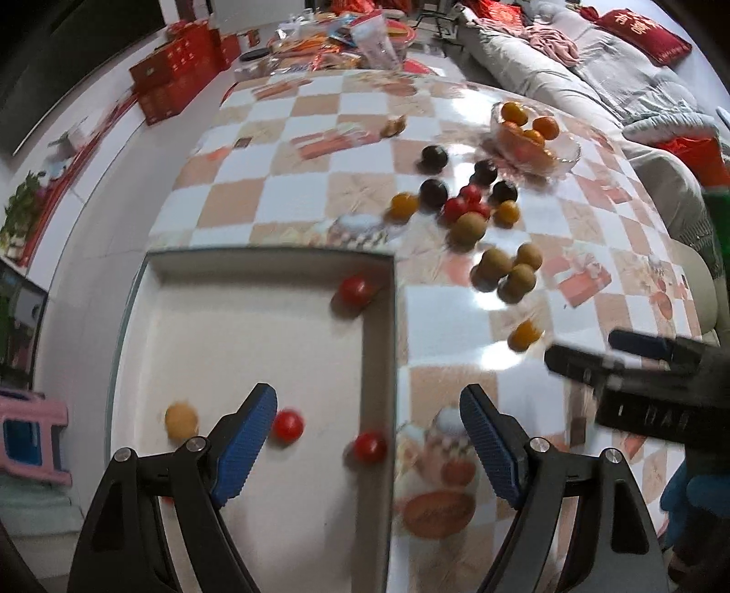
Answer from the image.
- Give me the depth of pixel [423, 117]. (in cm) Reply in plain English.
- I'd estimate 30.7 cm.
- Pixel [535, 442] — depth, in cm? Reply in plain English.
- About 7.1 cm.
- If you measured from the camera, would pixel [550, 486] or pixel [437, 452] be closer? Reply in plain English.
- Pixel [550, 486] is the nearer one.
